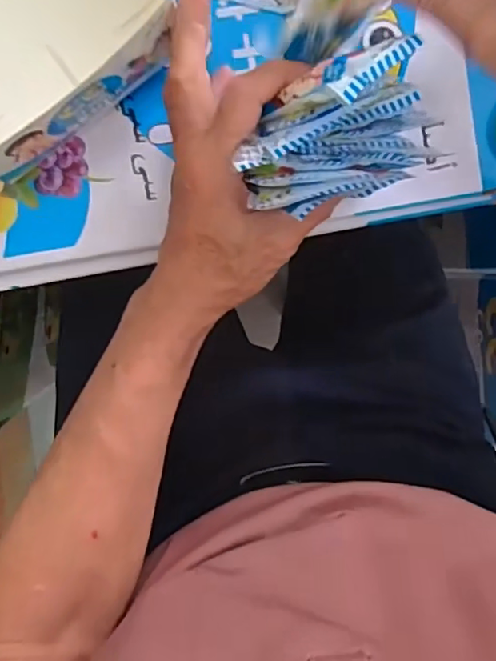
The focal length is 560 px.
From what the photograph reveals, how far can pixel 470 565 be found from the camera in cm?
29.5

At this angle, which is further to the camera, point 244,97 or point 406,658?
point 244,97

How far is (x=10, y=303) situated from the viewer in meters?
0.533

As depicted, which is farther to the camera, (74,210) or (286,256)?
(74,210)

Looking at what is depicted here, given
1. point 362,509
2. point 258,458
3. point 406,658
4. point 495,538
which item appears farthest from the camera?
point 258,458

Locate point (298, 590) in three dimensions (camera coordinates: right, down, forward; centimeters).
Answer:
(2.5, 13.1, 28.8)

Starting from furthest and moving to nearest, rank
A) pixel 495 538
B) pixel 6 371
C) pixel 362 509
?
pixel 6 371 > pixel 362 509 > pixel 495 538

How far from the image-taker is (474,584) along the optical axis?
281 millimetres

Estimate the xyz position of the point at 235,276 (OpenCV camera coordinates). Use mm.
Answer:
(-7, -30, 309)

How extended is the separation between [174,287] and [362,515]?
173 mm

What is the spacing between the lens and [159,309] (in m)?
0.315

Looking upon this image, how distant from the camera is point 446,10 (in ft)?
0.789

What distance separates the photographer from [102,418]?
314 millimetres

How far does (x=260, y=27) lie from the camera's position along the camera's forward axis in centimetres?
35.5

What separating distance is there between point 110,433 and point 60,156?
0.179 m

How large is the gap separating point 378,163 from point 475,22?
76mm

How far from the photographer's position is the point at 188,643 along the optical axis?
24.4cm

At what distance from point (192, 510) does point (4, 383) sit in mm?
263

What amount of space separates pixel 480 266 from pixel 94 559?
0.568 metres

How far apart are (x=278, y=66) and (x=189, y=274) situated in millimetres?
117

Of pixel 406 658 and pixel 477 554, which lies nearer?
pixel 406 658

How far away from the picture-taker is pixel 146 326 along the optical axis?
1.046 ft

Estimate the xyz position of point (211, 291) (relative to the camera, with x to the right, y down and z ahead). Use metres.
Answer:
(-0.020, -0.022, 0.312)
